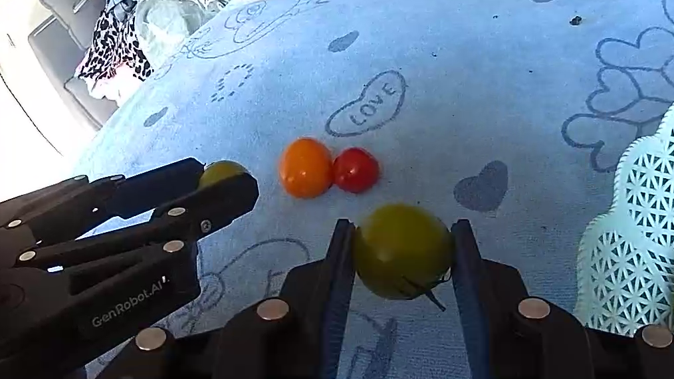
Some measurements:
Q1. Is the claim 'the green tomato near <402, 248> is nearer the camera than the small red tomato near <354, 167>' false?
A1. no

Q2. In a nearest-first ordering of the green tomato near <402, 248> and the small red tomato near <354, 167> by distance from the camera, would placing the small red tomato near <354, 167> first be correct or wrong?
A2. wrong

